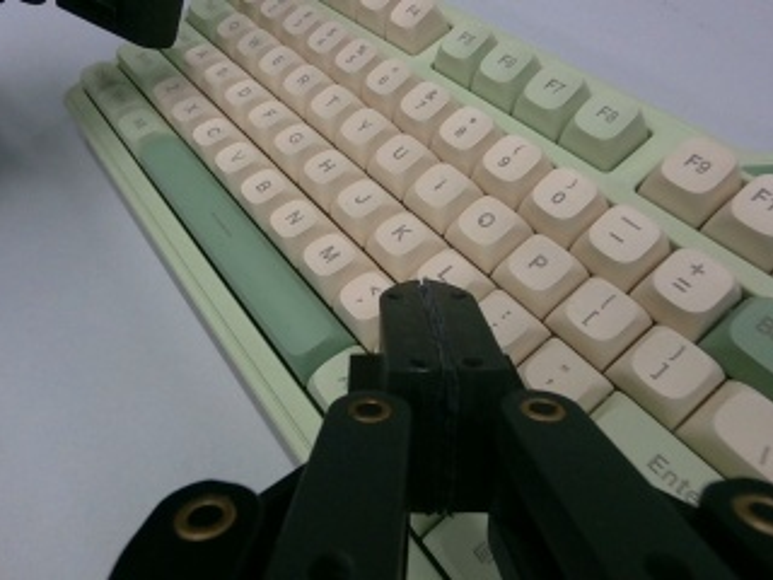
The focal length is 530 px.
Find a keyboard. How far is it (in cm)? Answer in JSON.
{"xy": [353, 146], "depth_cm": 17.3}
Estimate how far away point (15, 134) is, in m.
0.262
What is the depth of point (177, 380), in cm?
16.8
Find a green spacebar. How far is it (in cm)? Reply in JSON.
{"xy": [307, 334], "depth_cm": 13.9}
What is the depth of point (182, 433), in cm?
15.8
